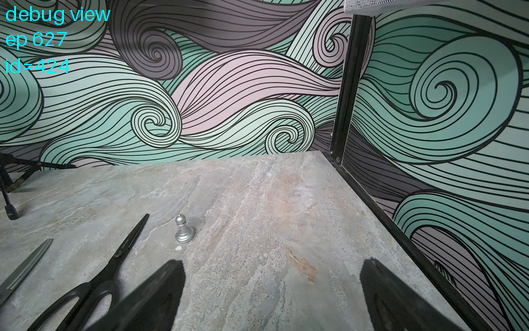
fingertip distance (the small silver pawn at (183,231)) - 21 cm
